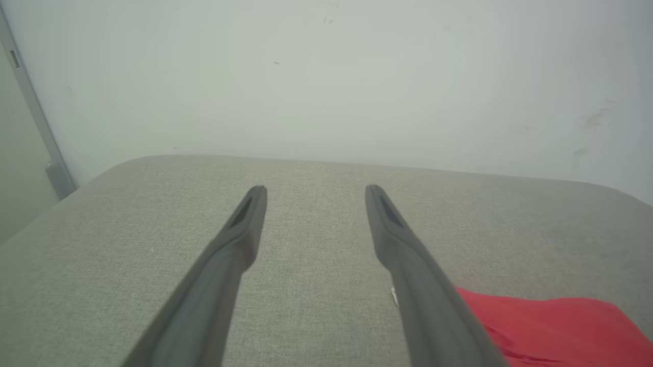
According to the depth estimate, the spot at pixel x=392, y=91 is 59.8 centimetres from the camera.
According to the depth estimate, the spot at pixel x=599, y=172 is 70.8 centimetres from the camera.
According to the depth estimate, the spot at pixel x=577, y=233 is 34.7 centimetres from the camera.
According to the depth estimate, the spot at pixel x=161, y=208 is 33.5 centimetres from the camera.
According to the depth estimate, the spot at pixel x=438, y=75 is 57.9 centimetres from the camera.
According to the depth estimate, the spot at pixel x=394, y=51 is 55.4 centimetres from the camera.
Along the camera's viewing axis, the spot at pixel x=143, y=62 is 56.6 centimetres out.
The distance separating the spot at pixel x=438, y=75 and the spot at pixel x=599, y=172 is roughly 61.5 centimetres.
